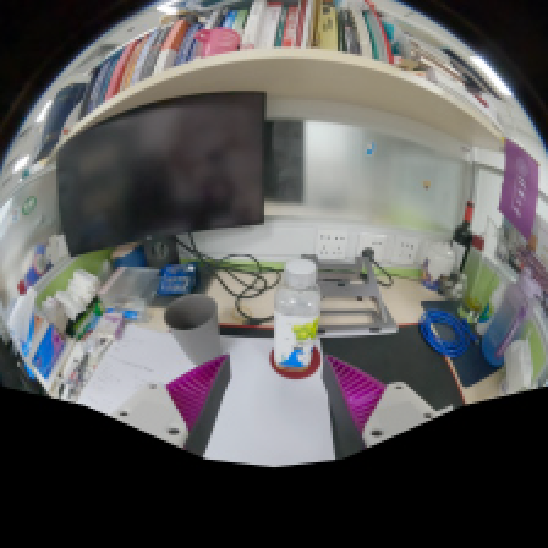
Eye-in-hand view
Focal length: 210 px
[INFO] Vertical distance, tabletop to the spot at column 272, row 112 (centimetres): 42.5
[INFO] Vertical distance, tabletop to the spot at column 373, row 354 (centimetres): 0.0
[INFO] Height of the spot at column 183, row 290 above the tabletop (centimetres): 3.2
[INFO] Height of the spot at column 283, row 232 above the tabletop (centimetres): 11.4
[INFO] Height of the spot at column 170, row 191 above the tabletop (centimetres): 24.9
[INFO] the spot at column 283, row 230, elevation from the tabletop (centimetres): 12.0
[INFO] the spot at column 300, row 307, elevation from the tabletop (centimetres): 13.9
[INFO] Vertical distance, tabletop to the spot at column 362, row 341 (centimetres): 0.0
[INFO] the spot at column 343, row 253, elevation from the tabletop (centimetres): 6.1
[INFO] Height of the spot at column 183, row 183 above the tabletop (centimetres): 26.4
